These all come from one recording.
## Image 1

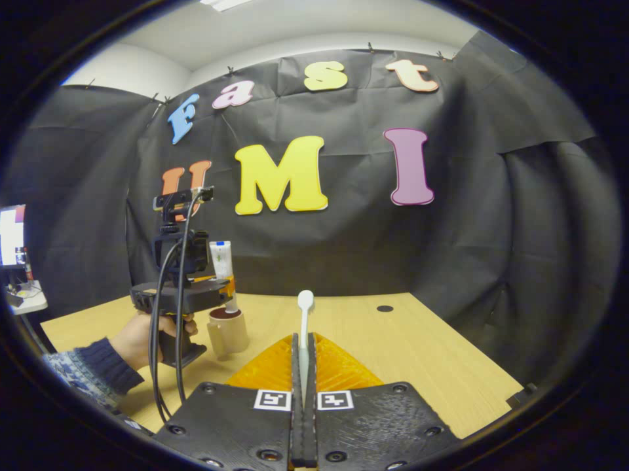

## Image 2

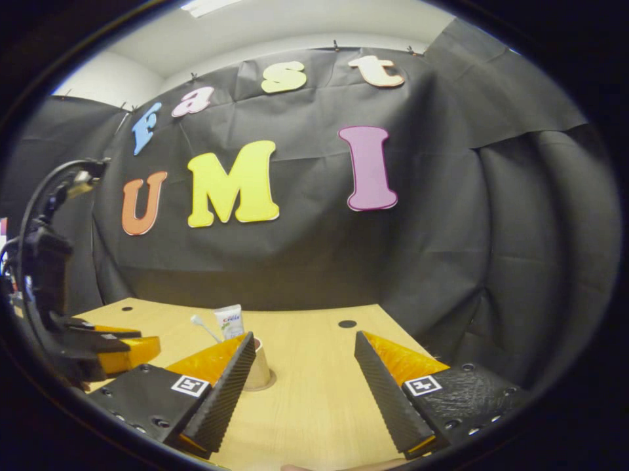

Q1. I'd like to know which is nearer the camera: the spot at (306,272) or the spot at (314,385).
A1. spot at (314,385)

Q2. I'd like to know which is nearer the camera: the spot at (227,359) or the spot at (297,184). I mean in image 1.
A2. spot at (227,359)

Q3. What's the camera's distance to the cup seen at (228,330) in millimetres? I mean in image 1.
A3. 351

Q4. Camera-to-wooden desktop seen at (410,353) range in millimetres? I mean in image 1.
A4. 341

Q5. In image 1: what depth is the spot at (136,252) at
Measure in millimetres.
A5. 889

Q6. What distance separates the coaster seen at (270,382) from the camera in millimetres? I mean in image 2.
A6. 298

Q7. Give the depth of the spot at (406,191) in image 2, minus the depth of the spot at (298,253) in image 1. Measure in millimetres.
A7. -166

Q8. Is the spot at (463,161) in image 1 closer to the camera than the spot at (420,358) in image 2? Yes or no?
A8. No.

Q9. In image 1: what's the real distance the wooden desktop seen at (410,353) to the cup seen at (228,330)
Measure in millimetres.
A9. 380

